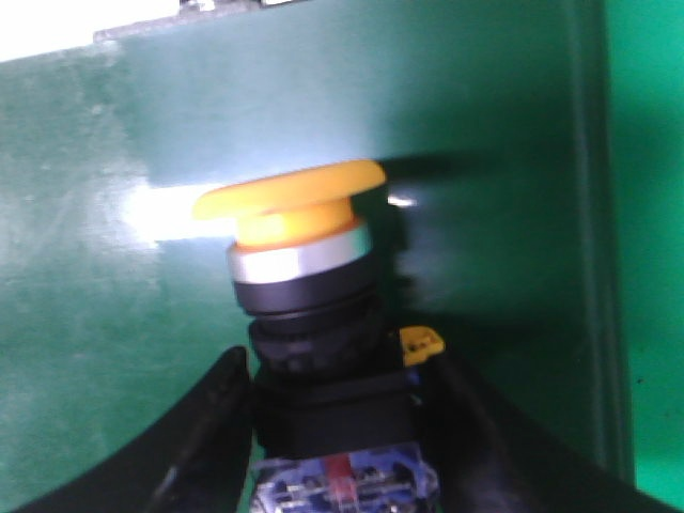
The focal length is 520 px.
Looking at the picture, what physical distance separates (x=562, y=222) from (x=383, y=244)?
4.4 centimetres

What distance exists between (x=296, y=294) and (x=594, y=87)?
86 mm

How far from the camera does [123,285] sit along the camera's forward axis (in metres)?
0.149

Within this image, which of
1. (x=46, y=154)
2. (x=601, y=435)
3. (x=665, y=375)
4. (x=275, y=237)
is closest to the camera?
(x=601, y=435)

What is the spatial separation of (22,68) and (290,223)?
102 millimetres

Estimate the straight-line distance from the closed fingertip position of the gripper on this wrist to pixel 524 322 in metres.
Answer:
0.049

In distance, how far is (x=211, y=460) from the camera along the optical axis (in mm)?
91

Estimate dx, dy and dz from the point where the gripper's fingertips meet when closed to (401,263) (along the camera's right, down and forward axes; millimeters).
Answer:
(13, -27, 20)

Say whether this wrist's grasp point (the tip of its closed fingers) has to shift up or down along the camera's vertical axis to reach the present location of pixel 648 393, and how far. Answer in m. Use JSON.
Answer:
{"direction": "down", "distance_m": 0.021}

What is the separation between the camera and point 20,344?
157 millimetres

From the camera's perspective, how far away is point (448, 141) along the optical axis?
129 millimetres

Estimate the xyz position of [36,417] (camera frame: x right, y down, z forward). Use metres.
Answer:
(-0.090, 0.052, 0.159)

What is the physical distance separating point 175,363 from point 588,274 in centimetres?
11.2

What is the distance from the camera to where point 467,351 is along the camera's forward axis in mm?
137

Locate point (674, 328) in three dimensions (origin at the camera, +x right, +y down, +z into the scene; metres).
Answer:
(0.117, 0.029, 0.184)

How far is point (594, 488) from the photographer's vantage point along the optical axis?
8.2cm

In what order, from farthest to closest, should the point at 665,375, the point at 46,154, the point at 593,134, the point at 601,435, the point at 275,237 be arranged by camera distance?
the point at 665,375 > the point at 46,154 > the point at 593,134 > the point at 275,237 > the point at 601,435

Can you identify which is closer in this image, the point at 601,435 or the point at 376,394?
the point at 601,435

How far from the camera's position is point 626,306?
7.30 inches

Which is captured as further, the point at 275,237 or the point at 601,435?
the point at 275,237

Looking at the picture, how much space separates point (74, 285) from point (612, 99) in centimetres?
17.9

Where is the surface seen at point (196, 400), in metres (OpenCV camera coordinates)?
(-0.026, 0.028, 0.096)

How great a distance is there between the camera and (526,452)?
0.289 feet

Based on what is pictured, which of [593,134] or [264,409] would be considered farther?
[593,134]

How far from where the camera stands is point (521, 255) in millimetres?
132

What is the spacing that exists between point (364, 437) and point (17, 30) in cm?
14.3

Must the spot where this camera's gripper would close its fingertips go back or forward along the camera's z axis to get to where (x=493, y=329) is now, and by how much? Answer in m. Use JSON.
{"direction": "forward", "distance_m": 0.018}
